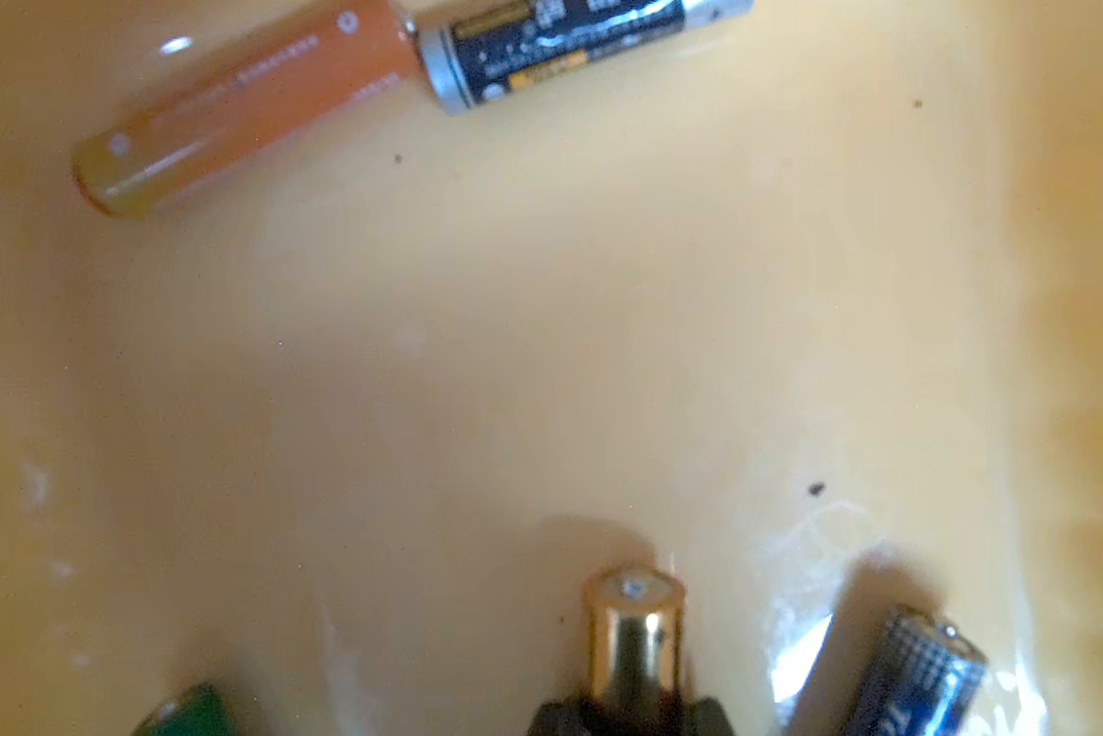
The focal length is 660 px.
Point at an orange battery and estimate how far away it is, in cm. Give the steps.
Position in the image: (333, 56)
Edge pixels: (77, 182), (404, 20)
Size in the image = sqrt((404 - 77)^2 + (182 - 20)^2) = 365 px
Real size: about 4.4 cm
Distance from the camera = focal length * real size / size in the image = 660 * 4.4 / 365 = 8.0 cm
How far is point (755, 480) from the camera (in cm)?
9.5
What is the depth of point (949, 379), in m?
0.095
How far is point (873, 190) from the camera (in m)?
0.091
